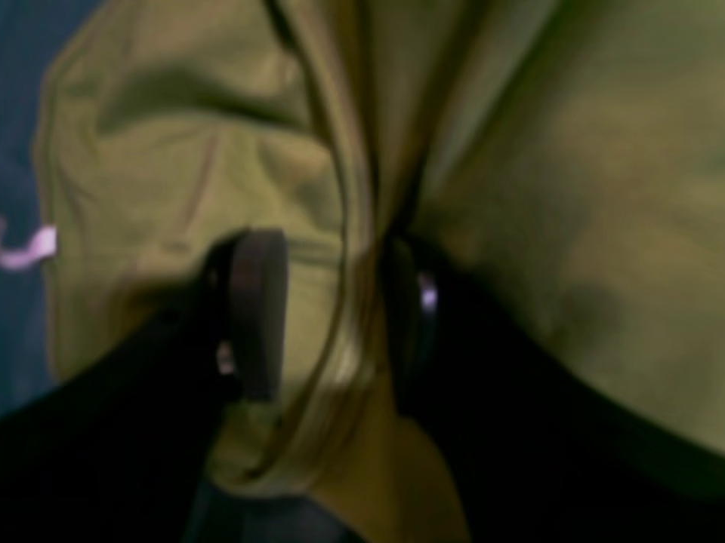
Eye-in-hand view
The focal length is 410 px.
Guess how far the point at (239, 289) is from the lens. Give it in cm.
Somewhere near 8.4 cm.
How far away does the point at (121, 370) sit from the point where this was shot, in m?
About 0.062 m from the camera.
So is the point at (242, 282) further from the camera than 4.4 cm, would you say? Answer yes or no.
Yes.
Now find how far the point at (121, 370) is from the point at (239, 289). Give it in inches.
I get 1.1 in.
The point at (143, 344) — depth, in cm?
Roughly 6.8 cm.
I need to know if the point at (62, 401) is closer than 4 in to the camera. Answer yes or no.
Yes.
